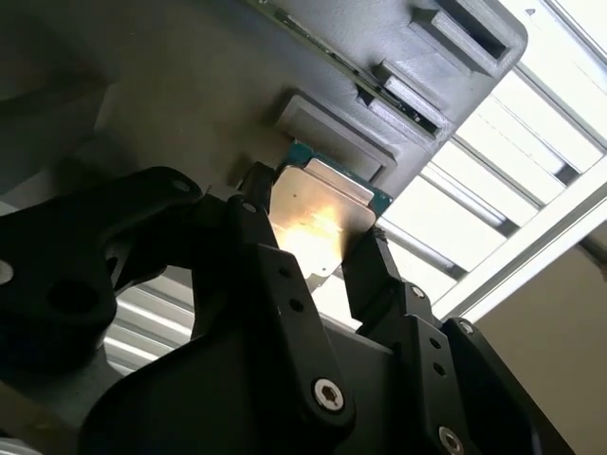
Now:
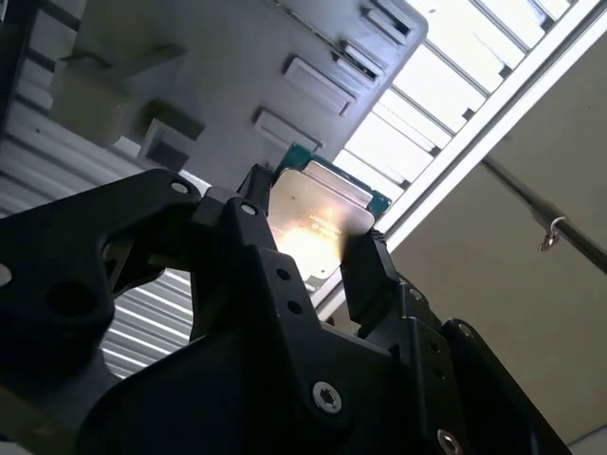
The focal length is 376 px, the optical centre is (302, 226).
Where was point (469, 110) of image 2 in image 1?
[568, 168]
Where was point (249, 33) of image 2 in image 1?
[216, 52]
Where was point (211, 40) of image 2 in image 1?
[149, 63]
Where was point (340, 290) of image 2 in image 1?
hidden
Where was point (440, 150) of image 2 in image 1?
[518, 227]
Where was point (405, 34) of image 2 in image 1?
[495, 57]
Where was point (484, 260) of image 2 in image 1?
hidden
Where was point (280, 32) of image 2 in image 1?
[268, 50]
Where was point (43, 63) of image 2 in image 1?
out of view
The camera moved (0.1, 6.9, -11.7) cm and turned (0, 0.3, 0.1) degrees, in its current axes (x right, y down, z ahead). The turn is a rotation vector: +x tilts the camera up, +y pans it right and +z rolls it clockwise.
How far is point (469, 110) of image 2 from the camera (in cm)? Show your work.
Match in image 1: (568, 168)
Lens distortion: small
With the camera's turn undone = (568, 168) rotated by (0, -0.3, -0.1) degrees = (565, 168)
Parallax in x = 565 - 469 = 96 px
Pixels from centre = 565 - 302 = 263 px
Depth = (focal length * move right - pixels from centre * move ahead) / parallax = (376 * 0.1 - 263 * (-11.7)) / 96 = (37.6 - (-3077.1)) / 96 = 3114.7 / 96 = 32.4 cm
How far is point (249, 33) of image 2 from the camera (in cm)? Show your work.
Match in image 1: (216, 52)
Lens distortion: small
With the camera's turn undone = (216, 52) rotated by (0, -0.3, -0.1) degrees = (214, 52)
Parallax in x = 214 - 249 = -35 px
Pixels from centre = 214 - 302 = -88 px
Depth = (focal length * move right - pixels from centre * move ahead) / parallax = (376 * 0.1 - (-88) * (-11.7)) / (-35) = (37.6 - 1029.6) / (-35) = -992 / (-35) = 28.3 cm
